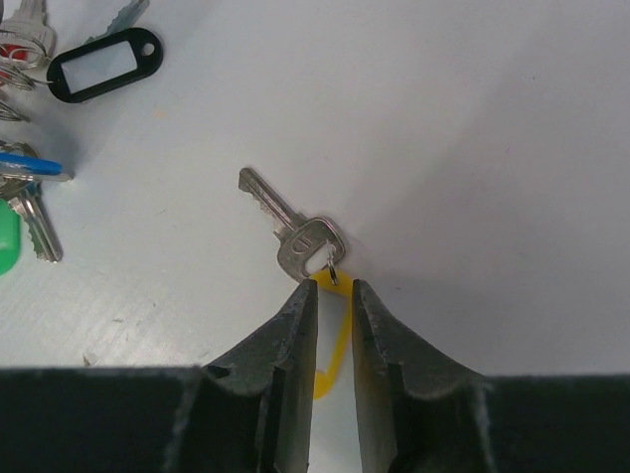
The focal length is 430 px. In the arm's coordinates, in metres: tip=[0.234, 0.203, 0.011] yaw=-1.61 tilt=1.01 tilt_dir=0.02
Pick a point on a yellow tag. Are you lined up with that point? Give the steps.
Yellow tag: at (334, 282)
Spot straight below the gripper: (335, 288)
Gap right in the image: about -0.001 m
Gap up in the image: about 0.002 m
Image right, in the arm's axes = (cos(yaw), sin(yaw)) = (cos(-1.61), sin(-1.61)) = (-0.039, -0.999)
Image up, in the arm's axes = (-sin(yaw), cos(yaw)) = (0.999, -0.039)
Move = gap right * image right + gap up * image up = -0.001 * (-0.039, -0.999) + 0.002 * (0.999, -0.039) = (0.002, 0.001) m
Goal = tip + move = (0.234, 0.203) + (0.002, 0.001) = (0.236, 0.204) m
Length of the move = sqrt(0.002^2 + 0.001^2) = 0.002 m
Lined up (within 0.02 m)? 0.002 < 0.02, so yes
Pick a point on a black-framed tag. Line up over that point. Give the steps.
Black-framed tag: at (106, 62)
Spot straight below the gripper: (335, 288)
Gap right in the image: about -0.096 m
Gap up in the image: about 0.093 m
Image right, in the arm's axes = (cos(yaw), sin(yaw)) = (cos(-1.61), sin(-1.61)) = (-0.039, -0.999)
Image up, in the arm's axes = (-sin(yaw), cos(yaw)) = (0.999, -0.039)
Move = gap right * image right + gap up * image up = -0.096 * (-0.039, -0.999) + 0.093 * (0.999, -0.039) = (0.097, 0.092) m
Goal = tip + move = (0.234, 0.203) + (0.097, 0.092) = (0.331, 0.295) m
Length of the move = sqrt(0.097^2 + 0.092^2) = 0.134 m
Lined up to begin with (within 0.02 m)? 0.134 >= 0.02, so no
